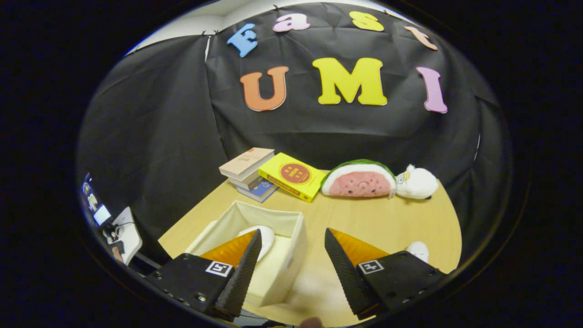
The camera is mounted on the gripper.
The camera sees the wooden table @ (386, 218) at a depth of 40 cm.
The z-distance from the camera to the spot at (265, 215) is 34 cm.
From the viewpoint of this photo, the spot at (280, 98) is 75 cm away.
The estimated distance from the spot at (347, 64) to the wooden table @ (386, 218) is 81 cm.
